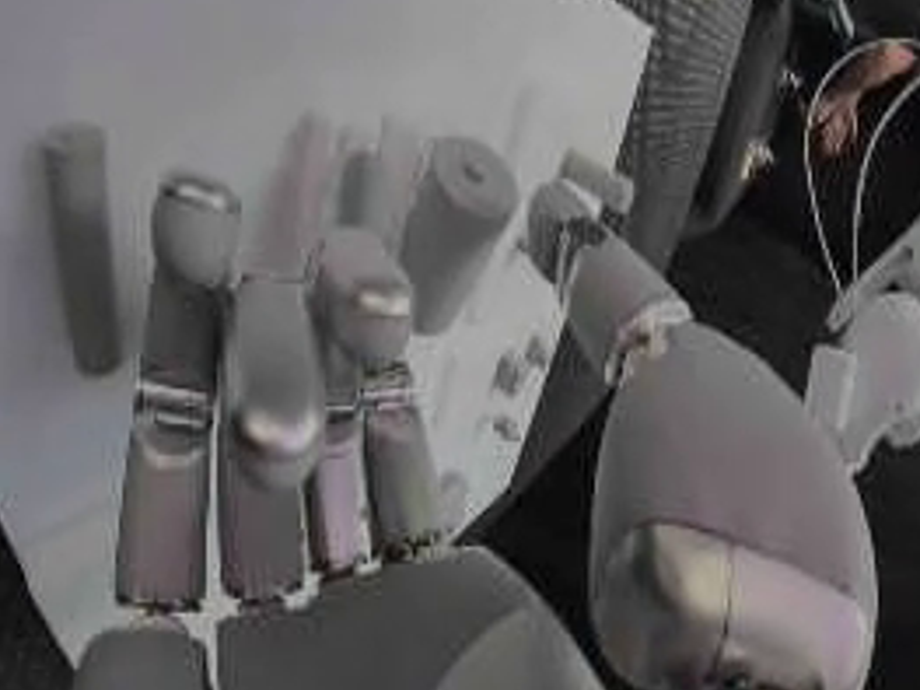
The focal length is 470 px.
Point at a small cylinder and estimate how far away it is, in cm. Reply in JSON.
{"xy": [78, 180], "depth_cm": 8.1}
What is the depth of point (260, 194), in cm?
13.5
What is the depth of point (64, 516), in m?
0.12
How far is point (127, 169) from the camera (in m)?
0.10
